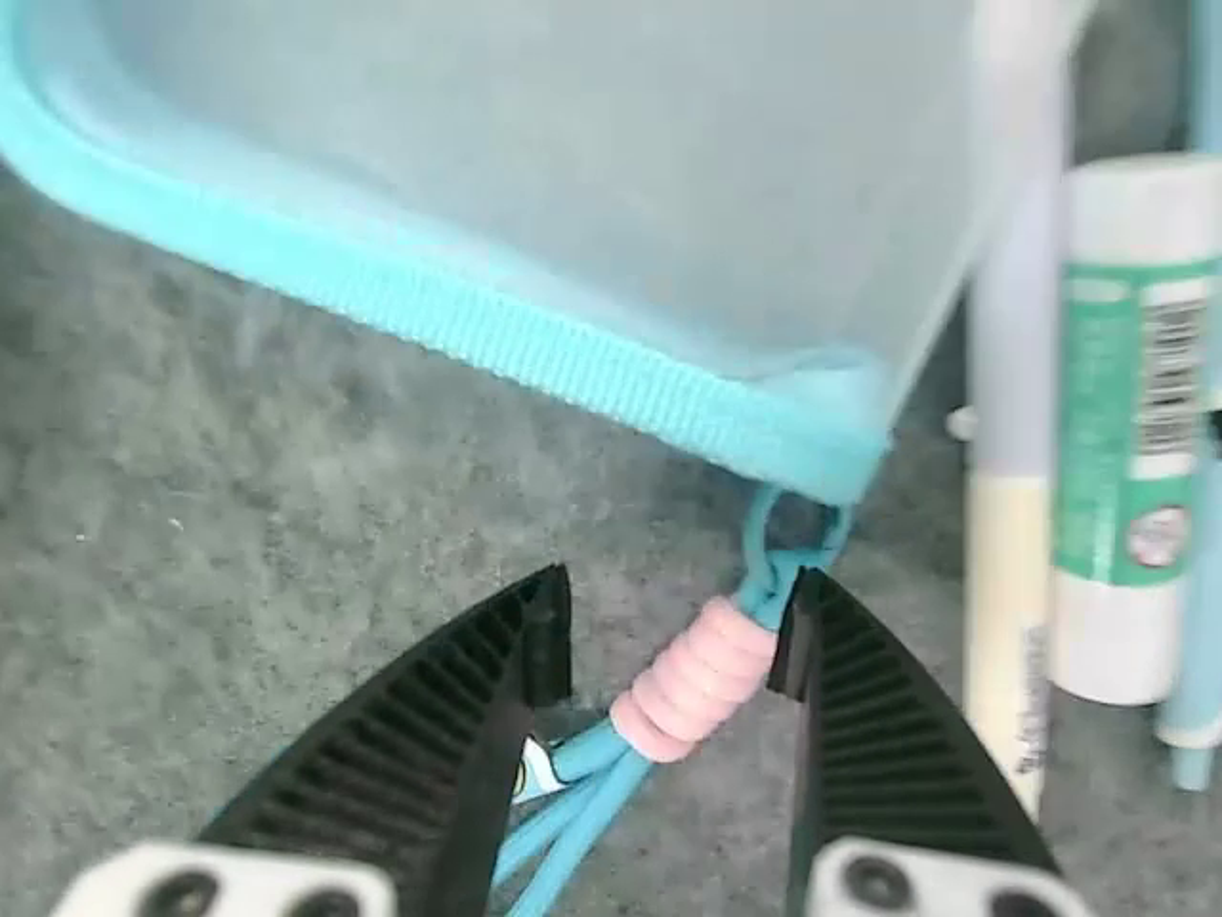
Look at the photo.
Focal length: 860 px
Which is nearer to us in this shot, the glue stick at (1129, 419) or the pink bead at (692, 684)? That would be the glue stick.
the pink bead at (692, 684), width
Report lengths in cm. About 1.6cm across.
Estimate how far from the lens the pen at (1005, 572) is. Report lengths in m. Its depth is about 0.134m.
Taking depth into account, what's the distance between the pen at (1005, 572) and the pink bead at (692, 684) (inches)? Around 2.1in.
